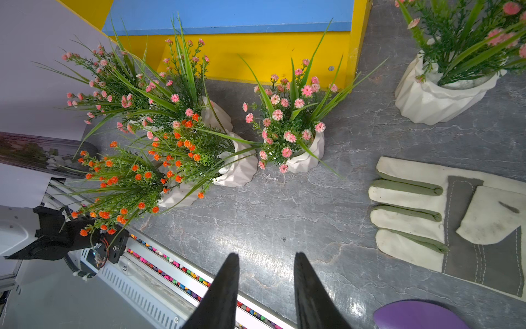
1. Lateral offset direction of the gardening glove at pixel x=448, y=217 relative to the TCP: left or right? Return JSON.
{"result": "right"}
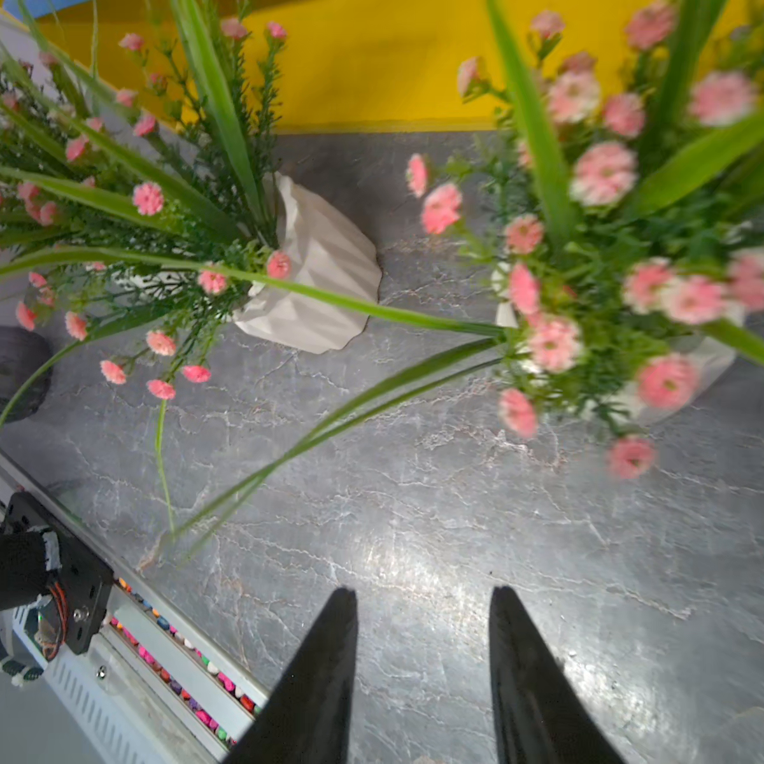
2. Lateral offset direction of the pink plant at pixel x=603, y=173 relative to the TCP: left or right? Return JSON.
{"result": "right"}
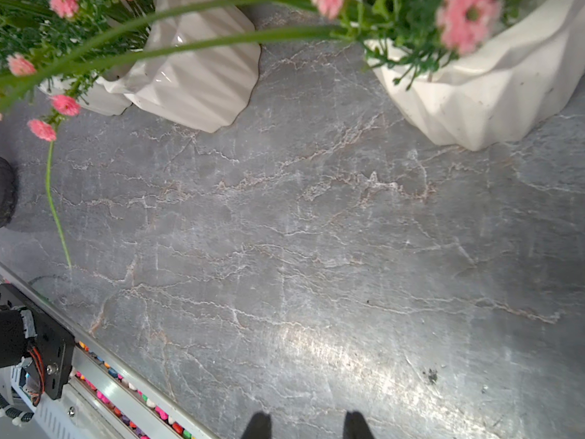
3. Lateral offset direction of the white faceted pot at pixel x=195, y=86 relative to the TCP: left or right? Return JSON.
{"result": "left"}
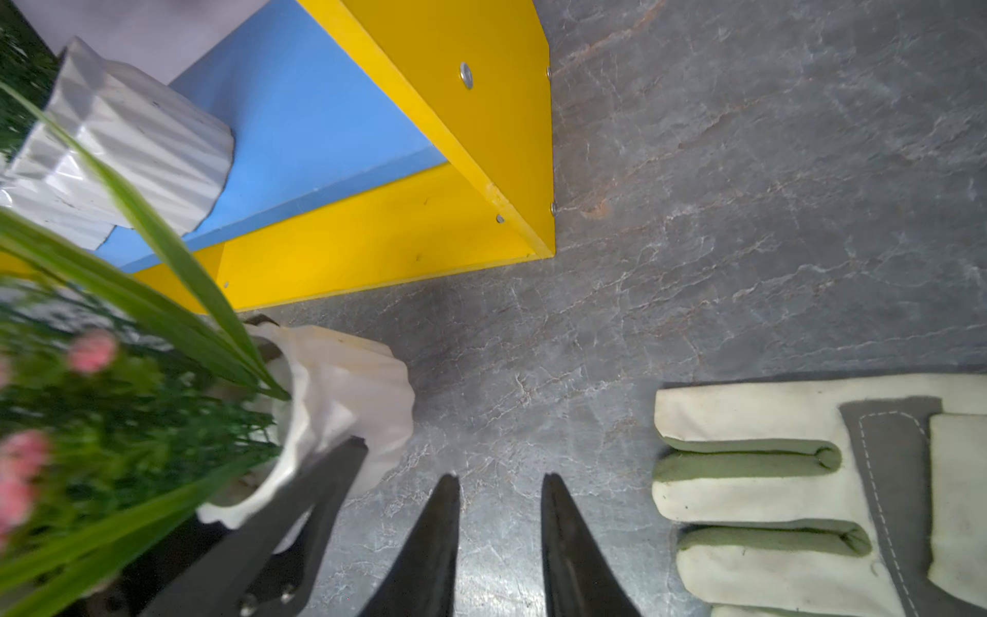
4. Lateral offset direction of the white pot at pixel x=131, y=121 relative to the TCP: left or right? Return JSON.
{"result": "left"}
